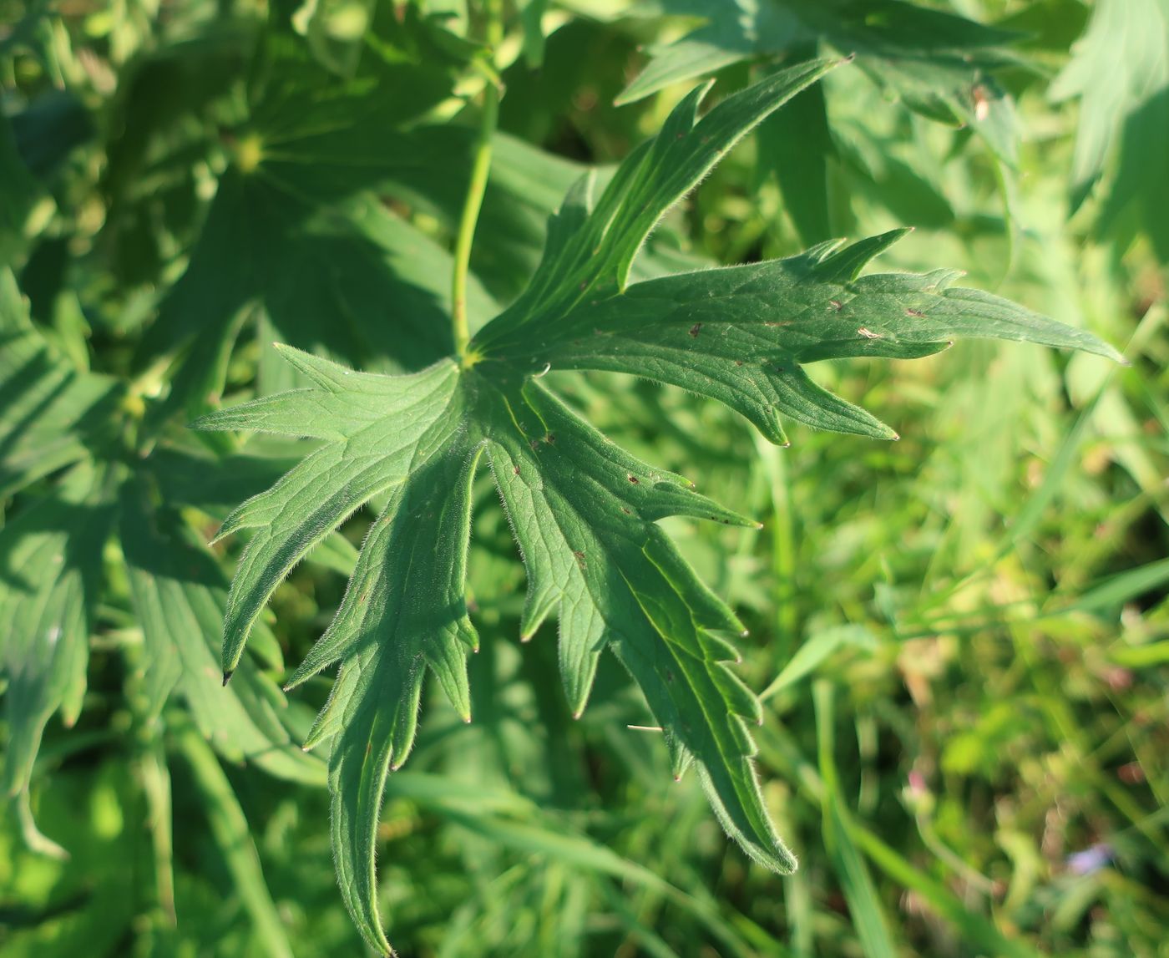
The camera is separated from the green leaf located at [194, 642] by 9 in.
